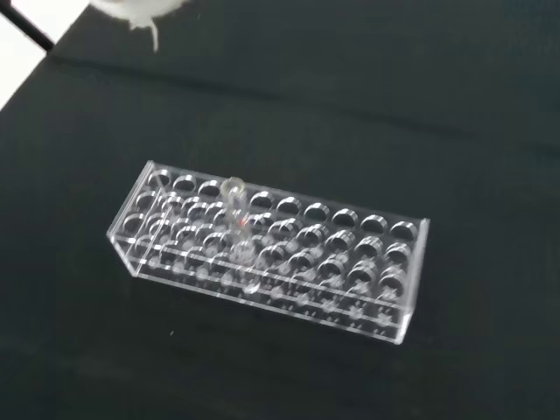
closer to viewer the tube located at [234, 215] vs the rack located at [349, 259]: tube
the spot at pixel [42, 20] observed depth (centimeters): 72.2
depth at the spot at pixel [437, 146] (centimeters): 56.9
